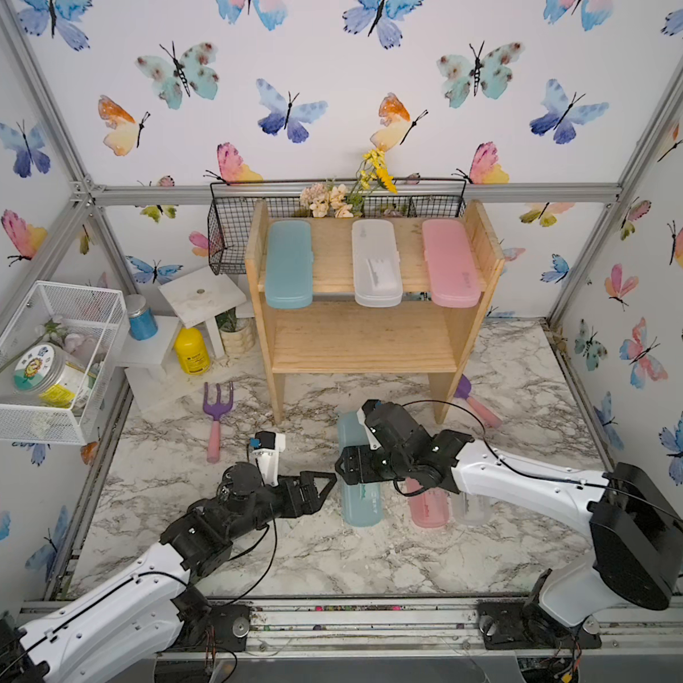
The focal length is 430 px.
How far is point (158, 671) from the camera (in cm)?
72.4
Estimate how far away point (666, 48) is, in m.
0.758
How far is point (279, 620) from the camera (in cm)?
76.7
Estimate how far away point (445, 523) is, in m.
0.870
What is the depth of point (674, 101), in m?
0.802
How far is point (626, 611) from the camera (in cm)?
78.2
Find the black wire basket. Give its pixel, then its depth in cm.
(229, 217), 97.8 cm
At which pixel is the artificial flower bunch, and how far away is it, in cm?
(330, 199), 82.5 cm
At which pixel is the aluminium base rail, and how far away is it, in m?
(431, 626), 0.763 m
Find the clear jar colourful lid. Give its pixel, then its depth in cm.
(41, 367), 64.2 cm
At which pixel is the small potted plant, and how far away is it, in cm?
(237, 333), 108.7 cm
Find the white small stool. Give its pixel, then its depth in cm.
(200, 295), 97.0 cm
